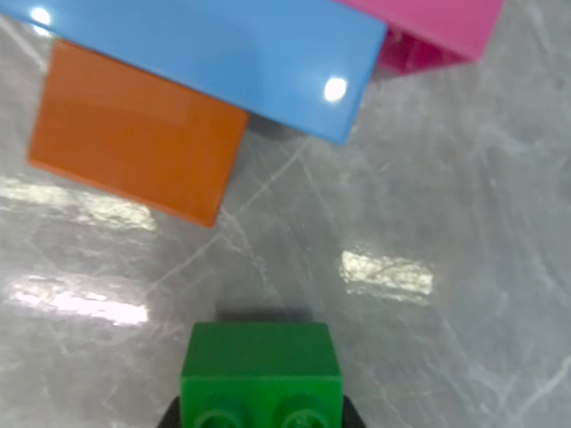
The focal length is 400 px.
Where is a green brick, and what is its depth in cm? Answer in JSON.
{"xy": [260, 380], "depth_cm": 7.5}
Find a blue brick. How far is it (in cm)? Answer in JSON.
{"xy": [186, 9], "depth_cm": 6.0}
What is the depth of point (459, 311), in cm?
10.5
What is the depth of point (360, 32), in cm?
6.2
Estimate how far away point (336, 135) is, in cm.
6.4
